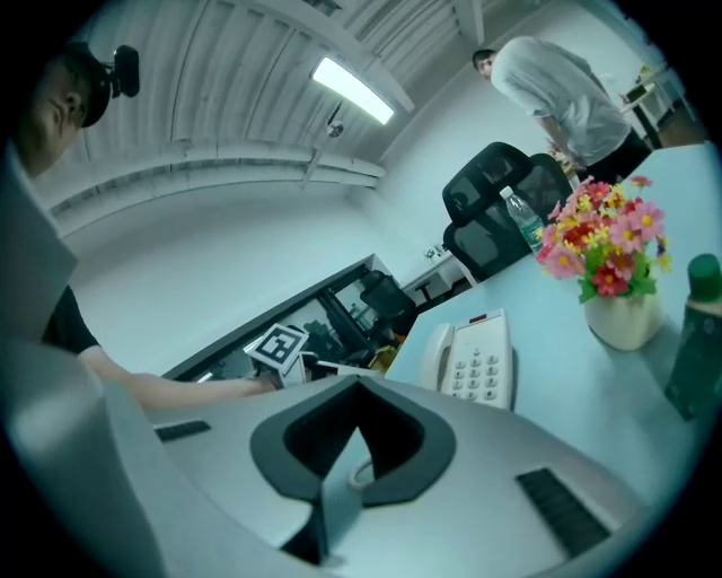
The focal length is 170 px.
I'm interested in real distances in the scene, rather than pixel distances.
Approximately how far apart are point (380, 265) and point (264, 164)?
1899 mm

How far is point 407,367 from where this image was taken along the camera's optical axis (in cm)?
45.8

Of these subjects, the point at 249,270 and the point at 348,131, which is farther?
the point at 348,131

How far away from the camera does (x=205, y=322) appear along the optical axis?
0.983 meters

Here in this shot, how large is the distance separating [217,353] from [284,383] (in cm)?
155.1

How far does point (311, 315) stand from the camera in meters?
1.921

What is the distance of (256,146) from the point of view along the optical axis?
975mm

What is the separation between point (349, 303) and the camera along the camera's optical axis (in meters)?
2.284

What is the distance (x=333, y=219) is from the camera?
2.338 m

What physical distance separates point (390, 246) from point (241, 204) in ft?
7.247

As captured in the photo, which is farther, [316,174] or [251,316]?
[316,174]

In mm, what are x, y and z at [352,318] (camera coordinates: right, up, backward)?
(-117, -358, -1951)

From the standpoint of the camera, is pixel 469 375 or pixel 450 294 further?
pixel 450 294

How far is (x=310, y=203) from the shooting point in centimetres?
223.9

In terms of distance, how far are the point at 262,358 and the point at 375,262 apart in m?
2.383

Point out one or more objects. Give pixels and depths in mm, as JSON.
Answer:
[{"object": "phone", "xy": [482, 359], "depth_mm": 222}]

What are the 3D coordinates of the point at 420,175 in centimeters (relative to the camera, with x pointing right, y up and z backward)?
(86.1, 168.2, -220.8)

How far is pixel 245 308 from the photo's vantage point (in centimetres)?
120.5
